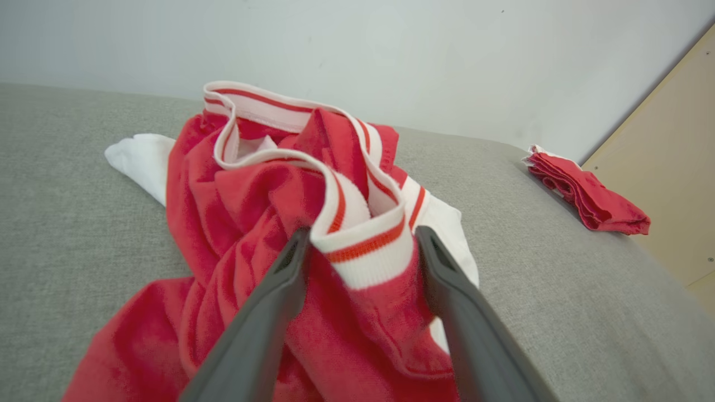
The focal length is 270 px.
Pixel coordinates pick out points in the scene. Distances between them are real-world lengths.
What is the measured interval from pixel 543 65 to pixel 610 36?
0.261 m

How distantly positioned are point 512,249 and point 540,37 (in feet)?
2.566

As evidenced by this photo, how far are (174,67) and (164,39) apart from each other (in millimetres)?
45

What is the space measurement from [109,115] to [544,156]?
0.527m

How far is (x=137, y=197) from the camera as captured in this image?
0.169 meters

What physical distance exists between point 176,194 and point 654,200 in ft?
5.036

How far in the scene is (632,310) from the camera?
25.4cm

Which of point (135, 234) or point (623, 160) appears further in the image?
point (623, 160)

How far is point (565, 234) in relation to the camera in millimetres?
313

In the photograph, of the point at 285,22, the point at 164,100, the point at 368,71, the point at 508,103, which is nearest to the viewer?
the point at 164,100

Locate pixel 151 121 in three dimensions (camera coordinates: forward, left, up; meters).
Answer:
(0.240, 0.179, 0.063)

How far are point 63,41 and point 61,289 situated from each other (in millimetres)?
498

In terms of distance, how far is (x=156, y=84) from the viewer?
484mm

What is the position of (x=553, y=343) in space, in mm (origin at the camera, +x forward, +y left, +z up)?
(183, -136, -103)

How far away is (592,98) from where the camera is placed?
991 mm

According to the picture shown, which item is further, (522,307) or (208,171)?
(522,307)

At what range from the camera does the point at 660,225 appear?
39.40 inches

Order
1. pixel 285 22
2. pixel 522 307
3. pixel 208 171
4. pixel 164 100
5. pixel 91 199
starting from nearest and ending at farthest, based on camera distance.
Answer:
pixel 208 171 < pixel 91 199 < pixel 522 307 < pixel 164 100 < pixel 285 22

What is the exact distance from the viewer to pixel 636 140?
107.2cm

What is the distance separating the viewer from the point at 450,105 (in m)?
0.780

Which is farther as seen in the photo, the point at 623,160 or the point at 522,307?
the point at 623,160

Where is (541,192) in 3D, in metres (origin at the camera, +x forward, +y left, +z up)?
(0.394, -0.269, 0.000)

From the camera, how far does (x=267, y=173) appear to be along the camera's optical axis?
110 mm
